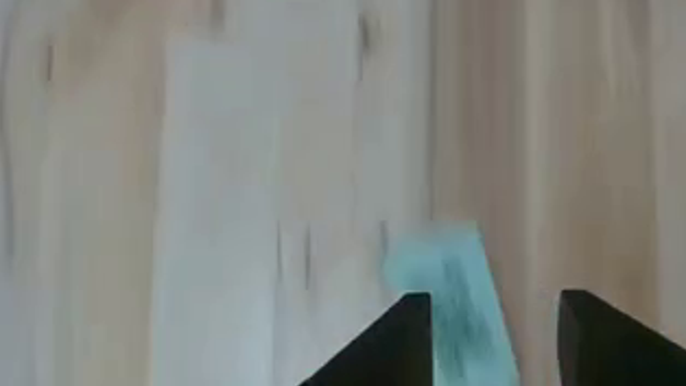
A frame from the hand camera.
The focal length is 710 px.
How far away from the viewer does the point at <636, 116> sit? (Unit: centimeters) 23.6cm
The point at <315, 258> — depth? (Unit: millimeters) 248mm
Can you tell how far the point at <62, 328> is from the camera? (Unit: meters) 0.259m
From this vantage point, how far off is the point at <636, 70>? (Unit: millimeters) 239mm
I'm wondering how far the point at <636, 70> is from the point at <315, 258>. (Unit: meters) 0.131m
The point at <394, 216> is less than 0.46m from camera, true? yes
